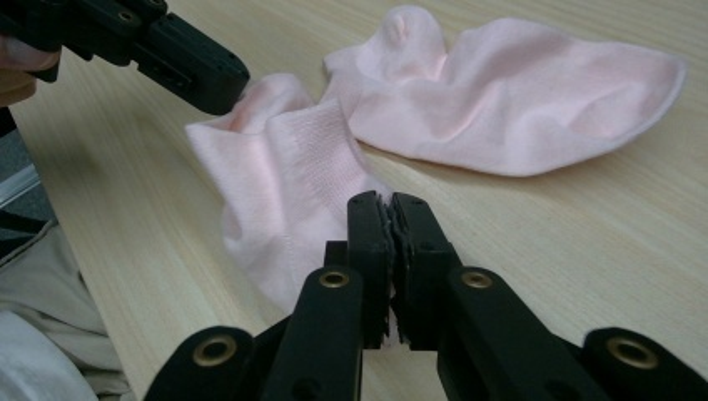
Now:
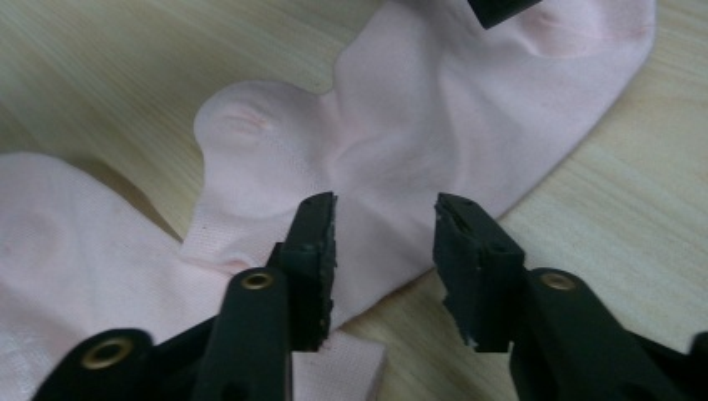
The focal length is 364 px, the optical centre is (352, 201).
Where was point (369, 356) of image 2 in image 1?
hidden
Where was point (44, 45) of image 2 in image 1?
hidden
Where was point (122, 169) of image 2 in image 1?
hidden
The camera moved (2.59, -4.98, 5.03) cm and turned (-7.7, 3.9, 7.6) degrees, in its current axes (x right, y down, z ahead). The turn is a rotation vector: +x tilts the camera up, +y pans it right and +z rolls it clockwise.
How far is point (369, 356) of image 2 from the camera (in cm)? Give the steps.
Same point in image 1: hidden, so can't triangulate
Depth by eye: about 10.8 cm
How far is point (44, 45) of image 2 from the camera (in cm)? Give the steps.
Same point in image 1: hidden, so can't triangulate
Depth by eye: about 18.4 cm
